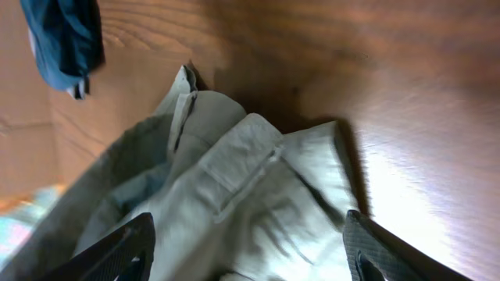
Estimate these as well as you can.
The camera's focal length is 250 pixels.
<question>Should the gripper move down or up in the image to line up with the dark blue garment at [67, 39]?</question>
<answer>up</answer>
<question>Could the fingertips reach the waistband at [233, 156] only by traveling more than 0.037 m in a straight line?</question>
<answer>yes</answer>
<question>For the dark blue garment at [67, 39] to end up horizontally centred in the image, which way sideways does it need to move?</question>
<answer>right</answer>
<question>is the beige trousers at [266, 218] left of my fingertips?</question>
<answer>no</answer>
